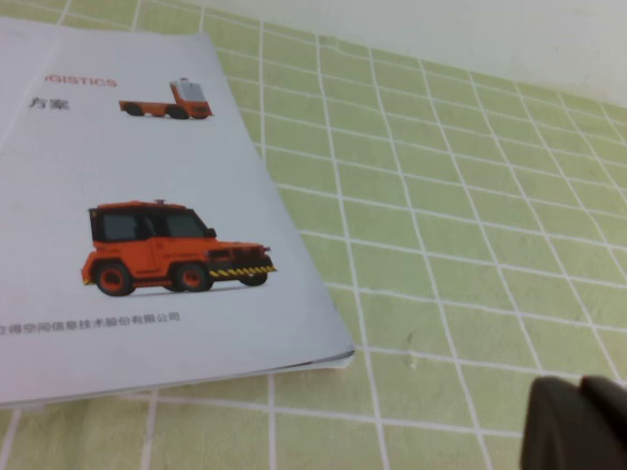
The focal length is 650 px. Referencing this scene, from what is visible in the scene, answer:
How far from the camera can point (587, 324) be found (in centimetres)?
37.2

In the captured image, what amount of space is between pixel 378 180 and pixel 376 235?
5.2 cm

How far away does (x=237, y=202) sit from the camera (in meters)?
0.349

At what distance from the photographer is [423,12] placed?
1.701ft

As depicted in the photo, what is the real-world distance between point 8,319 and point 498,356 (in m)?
0.229

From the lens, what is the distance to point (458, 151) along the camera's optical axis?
462mm

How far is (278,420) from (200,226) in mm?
109

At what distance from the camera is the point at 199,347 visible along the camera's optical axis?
275 millimetres

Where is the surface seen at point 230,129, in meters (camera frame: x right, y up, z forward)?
(-0.050, 0.064, 0.394)

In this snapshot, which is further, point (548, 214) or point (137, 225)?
point (548, 214)

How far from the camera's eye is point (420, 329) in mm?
329

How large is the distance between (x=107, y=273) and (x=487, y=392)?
186 mm

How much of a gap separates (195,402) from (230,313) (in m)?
0.045

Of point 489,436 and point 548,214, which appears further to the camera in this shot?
point 548,214

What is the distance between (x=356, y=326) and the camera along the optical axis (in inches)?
12.49

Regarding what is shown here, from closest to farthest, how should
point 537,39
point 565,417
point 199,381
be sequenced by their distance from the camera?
point 565,417 < point 199,381 < point 537,39

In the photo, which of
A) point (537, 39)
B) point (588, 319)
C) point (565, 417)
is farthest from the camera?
point (537, 39)

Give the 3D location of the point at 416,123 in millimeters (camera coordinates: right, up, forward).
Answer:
(74, 80, 471)

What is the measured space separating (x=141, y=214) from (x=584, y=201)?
0.313 metres

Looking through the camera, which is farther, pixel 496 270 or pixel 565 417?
pixel 496 270

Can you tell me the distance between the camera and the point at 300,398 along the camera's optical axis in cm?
27.9

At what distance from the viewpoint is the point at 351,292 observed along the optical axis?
33.3cm

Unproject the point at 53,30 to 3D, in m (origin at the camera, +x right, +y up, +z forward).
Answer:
(-0.162, 0.127, 0.412)
